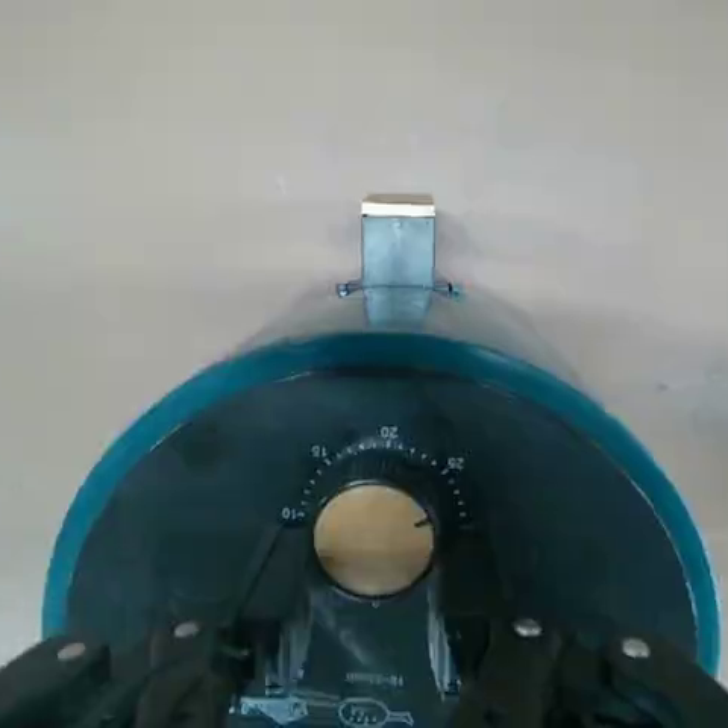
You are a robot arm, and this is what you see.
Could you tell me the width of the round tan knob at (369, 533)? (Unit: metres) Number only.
0.030
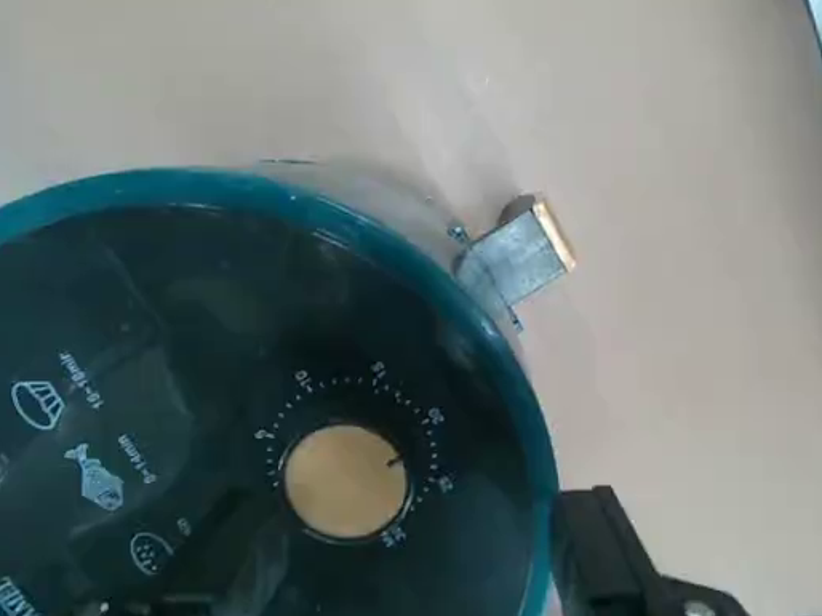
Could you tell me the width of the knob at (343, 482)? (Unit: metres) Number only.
0.031
